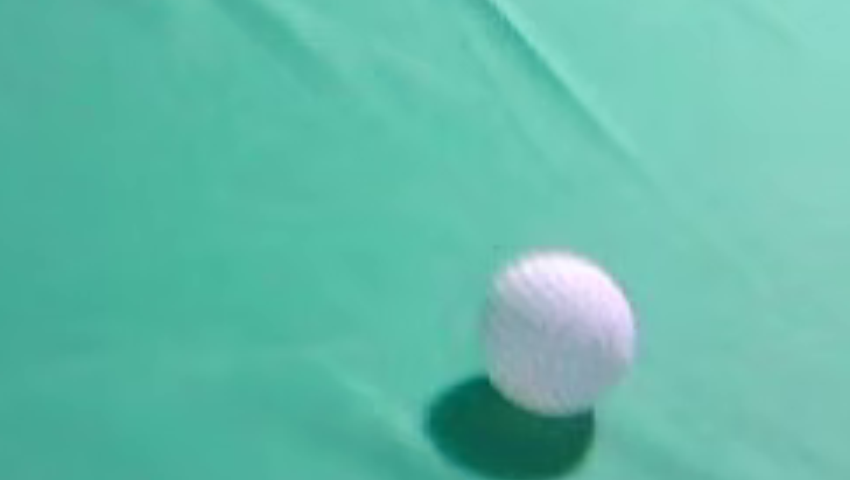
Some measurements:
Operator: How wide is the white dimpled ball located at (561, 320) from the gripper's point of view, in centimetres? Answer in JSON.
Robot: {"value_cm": 3.7}
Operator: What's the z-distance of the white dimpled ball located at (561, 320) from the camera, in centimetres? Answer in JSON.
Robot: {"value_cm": 41.8}
